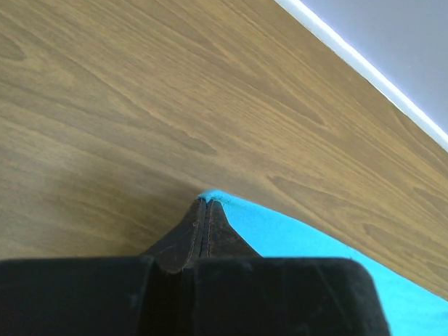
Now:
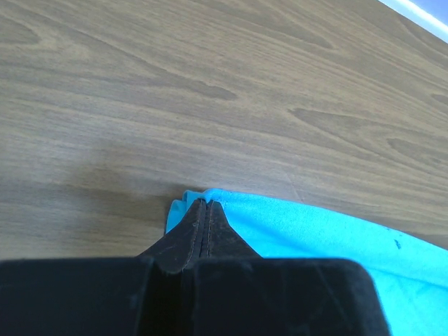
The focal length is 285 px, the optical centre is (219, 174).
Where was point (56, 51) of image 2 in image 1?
[39, 72]
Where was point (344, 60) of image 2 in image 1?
[333, 138]
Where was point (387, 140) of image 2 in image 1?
[363, 225]
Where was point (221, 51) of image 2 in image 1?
[211, 106]
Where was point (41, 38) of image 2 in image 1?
[26, 57]
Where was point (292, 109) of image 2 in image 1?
[272, 176]
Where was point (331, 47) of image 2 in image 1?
[322, 123]
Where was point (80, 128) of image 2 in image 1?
[42, 154]
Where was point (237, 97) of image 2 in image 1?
[216, 154]
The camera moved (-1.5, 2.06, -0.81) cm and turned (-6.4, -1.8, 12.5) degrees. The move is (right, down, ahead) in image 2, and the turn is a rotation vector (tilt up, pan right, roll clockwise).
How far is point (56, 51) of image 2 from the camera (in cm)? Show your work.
Match in image 1: (39, 72)
Lens distortion: small
Without the rotation = (39, 72) rotated by (6.4, 1.8, -12.5) degrees = (23, 79)
Shift in x = 23 - 56 = -33 px
Pixels from centre = 23 - 219 = -196 px
Depth = (focal length × move right - pixels from centre × move ahead) / shift = (285 × (-1.5) - (-196) × (-0.81)) / (-33) = (-427.5 - 158.76) / (-33) = -586.26 / (-33) = 17.8 cm
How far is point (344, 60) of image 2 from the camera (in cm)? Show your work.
Match in image 1: (333, 138)
Lens distortion: small
Without the rotation = (333, 138) rotated by (6.4, 1.8, -12.5) degrees = (332, 79)
Shift in y = 79 - 60 = 19 px
Pixels from centre = 79 - 174 = -95 px
Depth = (focal length × move down - pixels from centre × move ahead) / shift = (285 × 2.06 - (-95) × (-0.81)) / 19 = (587.1 - 76.95) / 19 = 510.15 / 19 = 26.8 cm
